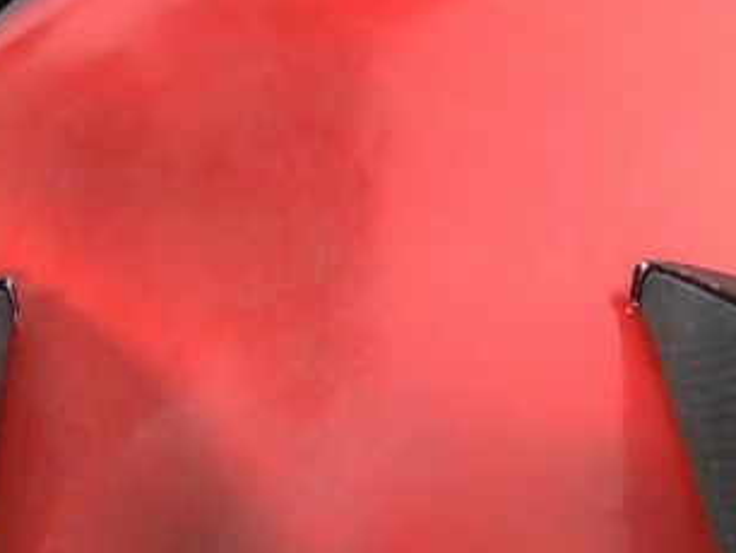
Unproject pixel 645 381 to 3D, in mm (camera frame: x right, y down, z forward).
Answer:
(28, 11, 105)

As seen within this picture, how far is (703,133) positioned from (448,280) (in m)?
0.036

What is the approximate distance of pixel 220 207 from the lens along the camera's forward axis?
0.357 feet

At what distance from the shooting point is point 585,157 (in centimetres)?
11.6

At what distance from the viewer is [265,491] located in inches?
3.80

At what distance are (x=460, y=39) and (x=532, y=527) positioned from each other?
59 millimetres

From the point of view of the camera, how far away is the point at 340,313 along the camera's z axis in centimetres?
10.6

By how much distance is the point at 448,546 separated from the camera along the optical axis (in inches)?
3.79

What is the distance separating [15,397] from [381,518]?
40 mm

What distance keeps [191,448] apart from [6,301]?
0.025 m

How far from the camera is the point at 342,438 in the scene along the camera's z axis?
0.100m

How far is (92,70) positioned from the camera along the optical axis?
11.5 cm

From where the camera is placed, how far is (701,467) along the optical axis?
0.315ft

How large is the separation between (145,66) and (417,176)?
3.6 centimetres

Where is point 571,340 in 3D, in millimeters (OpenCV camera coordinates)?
(21, 7, 107)

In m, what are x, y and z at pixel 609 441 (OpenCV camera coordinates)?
(0.024, 0.017, 0.102)

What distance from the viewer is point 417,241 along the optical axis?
0.110 m

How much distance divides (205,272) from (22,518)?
0.032 m
